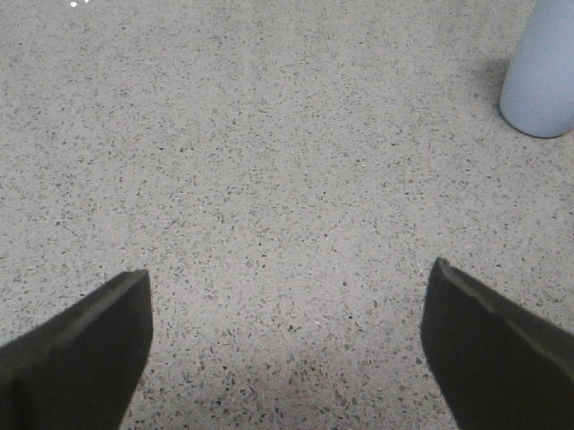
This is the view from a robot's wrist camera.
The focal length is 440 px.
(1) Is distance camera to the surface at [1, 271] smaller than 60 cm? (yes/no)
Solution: Yes
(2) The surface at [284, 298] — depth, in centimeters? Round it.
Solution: 25 cm
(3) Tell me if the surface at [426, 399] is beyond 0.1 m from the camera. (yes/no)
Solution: Yes
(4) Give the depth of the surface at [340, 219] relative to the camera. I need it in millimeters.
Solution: 280 mm
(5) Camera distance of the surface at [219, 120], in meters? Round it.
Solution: 0.32 m
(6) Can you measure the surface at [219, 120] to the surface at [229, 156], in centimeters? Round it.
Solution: 4 cm
